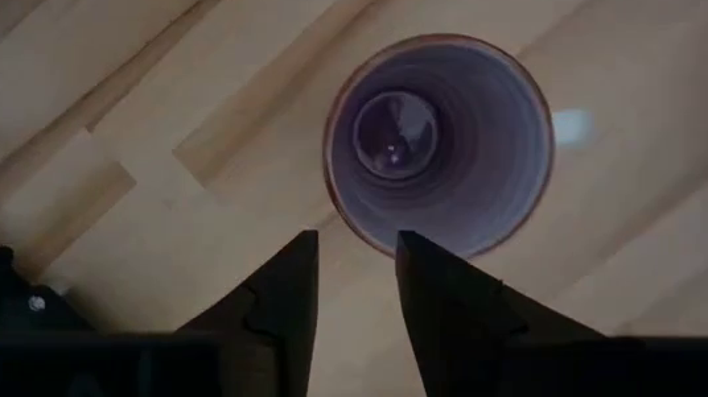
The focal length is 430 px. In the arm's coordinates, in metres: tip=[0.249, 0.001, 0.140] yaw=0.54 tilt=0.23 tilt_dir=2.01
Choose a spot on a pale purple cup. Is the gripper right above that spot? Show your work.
Pale purple cup: at (439, 153)
Going straight down, the gripper lands at: (347, 214)
Offset right in the image: about 0.054 m
Offset up in the image: about 0.018 m
Image right, in the arm's axes = (cos(yaw), sin(yaw)) = (cos(0.54), sin(0.54)) = (0.858, 0.514)
Image up, in the arm's axes = (-sin(yaw), cos(yaw)) = (-0.514, 0.858)
Move = offset right * image right + offset up * image up = 0.054 * (0.858, 0.514) + 0.018 * (-0.514, 0.858) = (0.037, 0.043) m
New position = tip + move = (0.249, 0.001) + (0.037, 0.043) = (0.286, 0.044) m
Length of the move = sqrt(0.037^2 + 0.043^2) = 0.057 m
Lined up (within 0.02 m)? 0.057 >= 0.02, so no
